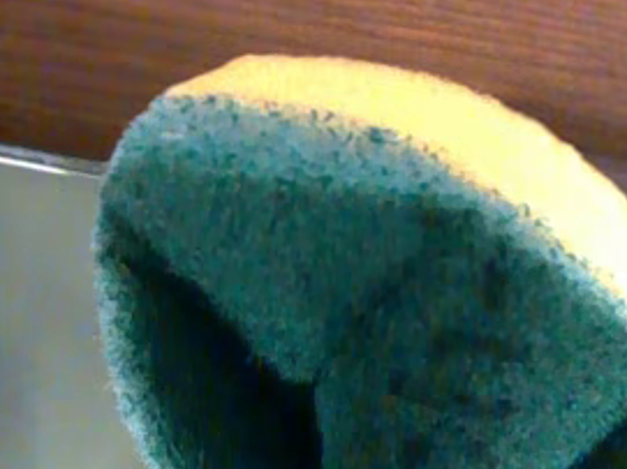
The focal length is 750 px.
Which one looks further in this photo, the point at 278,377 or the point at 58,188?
the point at 58,188

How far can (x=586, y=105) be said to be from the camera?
23.4 cm

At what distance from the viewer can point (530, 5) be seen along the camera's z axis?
0.23 metres

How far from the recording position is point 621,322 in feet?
0.21

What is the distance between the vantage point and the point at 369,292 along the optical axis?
71 millimetres

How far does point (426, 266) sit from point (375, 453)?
20 mm

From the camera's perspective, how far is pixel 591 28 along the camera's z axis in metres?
0.23

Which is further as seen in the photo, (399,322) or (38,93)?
(38,93)

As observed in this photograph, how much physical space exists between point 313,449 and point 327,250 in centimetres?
2.4

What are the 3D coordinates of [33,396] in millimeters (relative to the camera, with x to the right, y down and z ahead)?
(-92, 54, 251)

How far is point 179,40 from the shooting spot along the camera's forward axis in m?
0.24

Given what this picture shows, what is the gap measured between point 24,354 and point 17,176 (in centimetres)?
5.8

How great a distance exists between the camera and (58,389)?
25.0 cm

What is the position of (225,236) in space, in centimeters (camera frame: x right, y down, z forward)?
(-0.8, 0.0, 7.2)

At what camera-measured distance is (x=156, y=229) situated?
0.07 meters

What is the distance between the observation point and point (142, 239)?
0.07 meters

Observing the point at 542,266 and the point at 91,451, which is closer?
the point at 542,266

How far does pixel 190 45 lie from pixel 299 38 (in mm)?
34

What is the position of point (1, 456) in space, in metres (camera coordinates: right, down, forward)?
(-0.104, 0.074, 0.254)

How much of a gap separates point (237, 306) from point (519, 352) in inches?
1.10
